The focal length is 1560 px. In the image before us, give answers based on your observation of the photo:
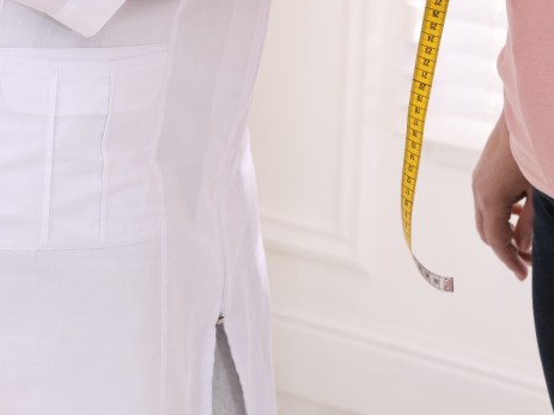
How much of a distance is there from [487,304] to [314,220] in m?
0.40

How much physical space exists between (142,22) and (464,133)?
1548 millimetres

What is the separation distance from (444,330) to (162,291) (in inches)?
65.2

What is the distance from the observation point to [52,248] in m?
1.26

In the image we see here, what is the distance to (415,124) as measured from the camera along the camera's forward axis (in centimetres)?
157

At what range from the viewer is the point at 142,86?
50.1 inches

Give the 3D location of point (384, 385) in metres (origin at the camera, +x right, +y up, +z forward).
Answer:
(0.21, -0.34, 3.00)

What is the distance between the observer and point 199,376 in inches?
54.9

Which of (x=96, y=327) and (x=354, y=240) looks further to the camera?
(x=354, y=240)

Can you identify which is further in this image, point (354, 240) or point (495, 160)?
point (354, 240)

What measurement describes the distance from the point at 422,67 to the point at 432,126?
48.6 inches

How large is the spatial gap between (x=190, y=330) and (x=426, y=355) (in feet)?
5.28

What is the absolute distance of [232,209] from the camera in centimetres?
143

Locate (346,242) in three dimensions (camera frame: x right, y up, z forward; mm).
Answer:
(133, -66, 2991)

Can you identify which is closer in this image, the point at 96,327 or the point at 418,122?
the point at 96,327

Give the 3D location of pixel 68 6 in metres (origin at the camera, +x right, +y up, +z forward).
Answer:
(-0.16, 0.15, 1.20)

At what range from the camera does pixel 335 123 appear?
116 inches

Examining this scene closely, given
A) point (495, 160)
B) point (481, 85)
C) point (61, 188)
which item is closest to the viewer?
point (61, 188)

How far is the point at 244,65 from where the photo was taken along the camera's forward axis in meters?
1.37

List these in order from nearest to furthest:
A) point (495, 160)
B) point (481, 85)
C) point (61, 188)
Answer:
point (61, 188) < point (495, 160) < point (481, 85)

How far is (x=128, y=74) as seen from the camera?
1263 millimetres

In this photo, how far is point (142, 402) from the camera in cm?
131

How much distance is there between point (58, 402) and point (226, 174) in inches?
10.3
